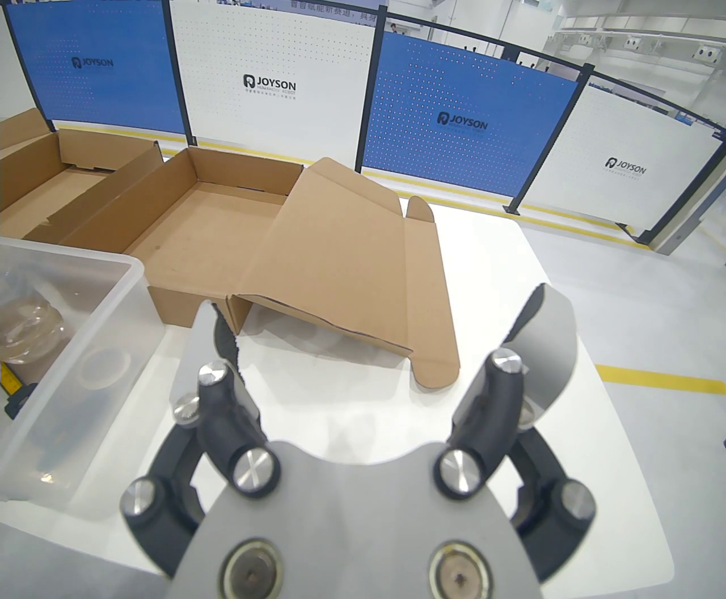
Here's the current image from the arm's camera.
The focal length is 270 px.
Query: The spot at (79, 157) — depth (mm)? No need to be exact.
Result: 466
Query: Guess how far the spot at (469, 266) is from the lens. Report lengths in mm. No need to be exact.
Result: 463
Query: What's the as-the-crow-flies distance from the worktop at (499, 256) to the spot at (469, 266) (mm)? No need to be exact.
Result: 81
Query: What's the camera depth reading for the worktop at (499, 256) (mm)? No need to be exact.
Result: 497
